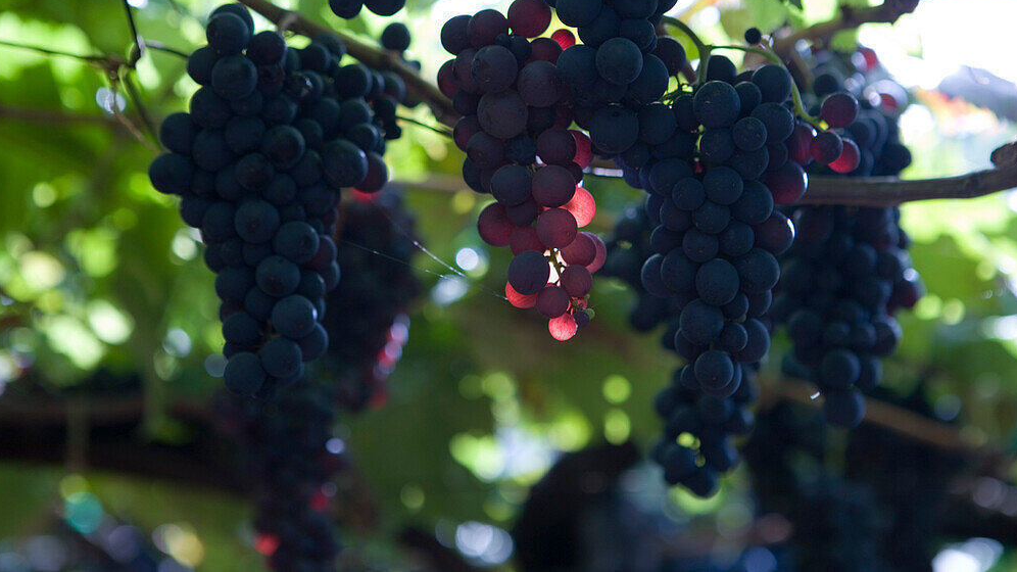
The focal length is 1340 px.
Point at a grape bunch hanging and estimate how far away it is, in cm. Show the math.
Location: (274, 183)
Edges: (264, 395), (278, 35)
Apparent span = √((278 − 264)² + (395 − 35)²) = 360 px
True span ≈ 15.3 cm
Depth = focal length × true span / apparent span = 1340 × 15.3 / 360 = 57.0 cm
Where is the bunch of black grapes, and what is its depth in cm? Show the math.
Location: (717, 254)
Edges: (699, 493), (727, 61)
Apparent span = √((727 − 699)² + (493 − 61)²) = 433 px
True span ≈ 16.7 cm
Depth = focal length × true span / apparent span = 1340 × 16.7 / 433 = 51.7 cm
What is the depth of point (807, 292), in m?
0.647
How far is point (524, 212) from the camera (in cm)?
51.0
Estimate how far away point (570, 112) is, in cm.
52.2
